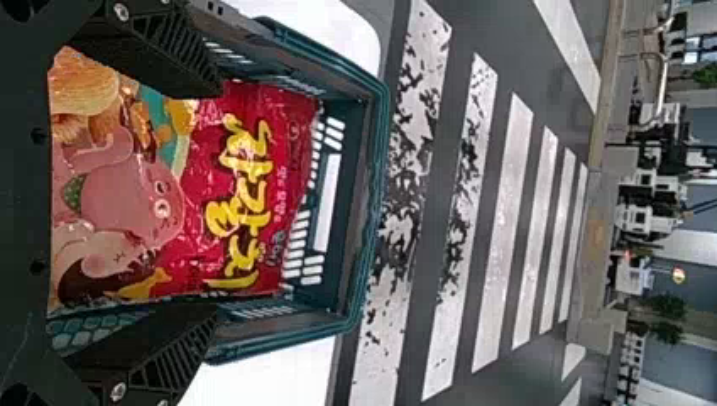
Question: pixel column 594, row 56 or pixel column 481, row 271 nearer to camera
Answer: pixel column 481, row 271

Question: Length of the straight line joining pixel column 477, row 259 and pixel column 481, row 271?
Answer: around 0.14 metres

Question: Of the two, pixel column 633, row 376 and pixel column 660, row 136, which one is farther back?
Answer: pixel column 633, row 376

Question: What is the distance between the camera and pixel column 477, row 259?
Answer: around 2.72 metres

